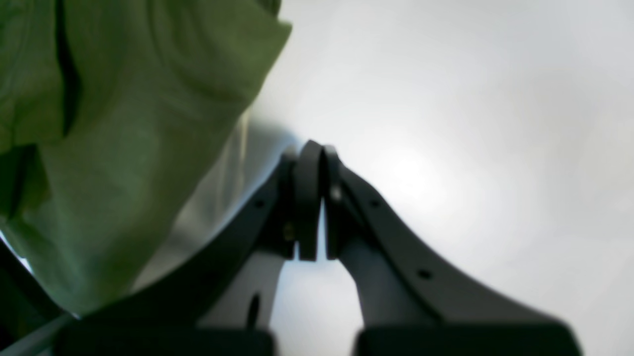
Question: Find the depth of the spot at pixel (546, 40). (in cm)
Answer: Looks like 15.0cm.

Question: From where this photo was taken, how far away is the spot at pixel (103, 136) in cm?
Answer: Estimated at 13.0cm.

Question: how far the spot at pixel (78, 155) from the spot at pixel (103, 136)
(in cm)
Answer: Just about 1.6cm.

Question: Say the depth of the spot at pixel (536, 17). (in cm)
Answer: Somewhere near 14.9cm.

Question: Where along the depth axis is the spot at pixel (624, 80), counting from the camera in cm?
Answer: About 15.0cm from the camera.

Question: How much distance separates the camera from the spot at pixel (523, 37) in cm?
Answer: 15.1cm or so.

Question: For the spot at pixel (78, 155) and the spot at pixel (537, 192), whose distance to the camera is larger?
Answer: The farther one is the spot at pixel (537, 192).

